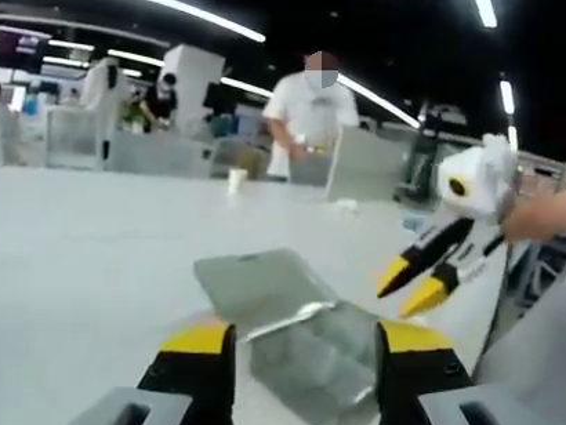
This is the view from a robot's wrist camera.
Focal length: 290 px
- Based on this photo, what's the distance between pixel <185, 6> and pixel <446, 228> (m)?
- 4.09 m
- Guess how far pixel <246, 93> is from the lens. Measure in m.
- 5.54 m
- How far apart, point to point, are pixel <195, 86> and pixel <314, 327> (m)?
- 5.94 m
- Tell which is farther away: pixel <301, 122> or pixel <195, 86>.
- Pixel <195, 86>
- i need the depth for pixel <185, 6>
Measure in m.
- 2.99 m
